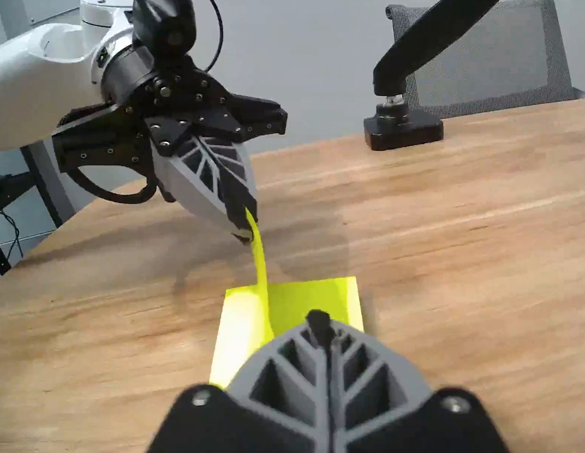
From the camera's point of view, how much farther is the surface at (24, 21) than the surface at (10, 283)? 46.5 inches
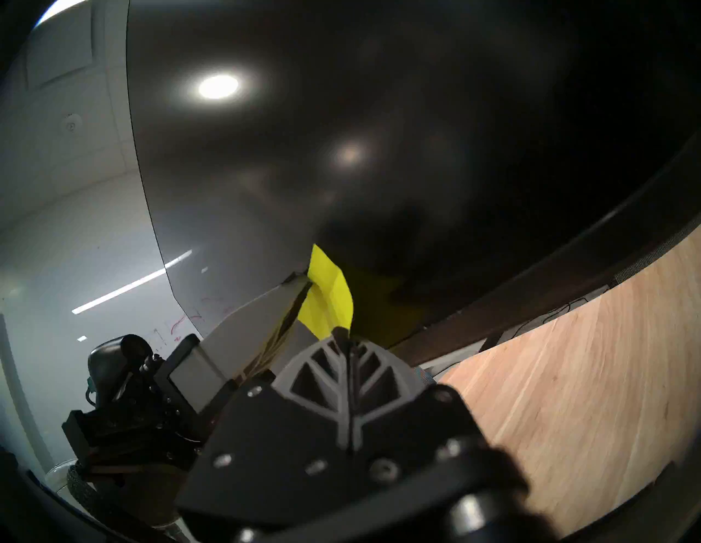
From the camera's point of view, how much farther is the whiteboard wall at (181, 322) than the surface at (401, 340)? 60.7 inches
